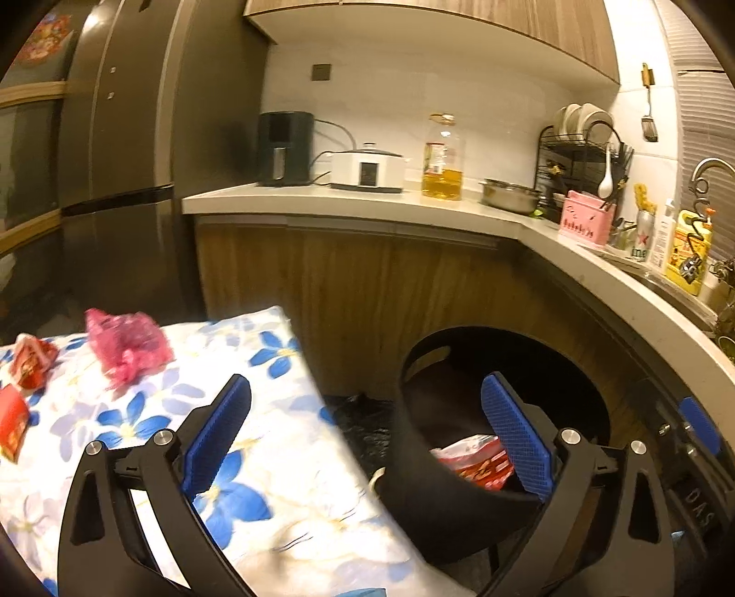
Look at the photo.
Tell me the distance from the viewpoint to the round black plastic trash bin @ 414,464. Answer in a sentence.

It's roughly 18.7 centimetres from the lens.

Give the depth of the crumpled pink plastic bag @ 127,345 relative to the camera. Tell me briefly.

Roughly 25.2 centimetres from the viewpoint.

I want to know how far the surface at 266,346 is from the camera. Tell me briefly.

Estimated at 38.6 centimetres.

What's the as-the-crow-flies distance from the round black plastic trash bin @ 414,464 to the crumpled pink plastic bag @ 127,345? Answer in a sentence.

It comes to 34.1 centimetres.

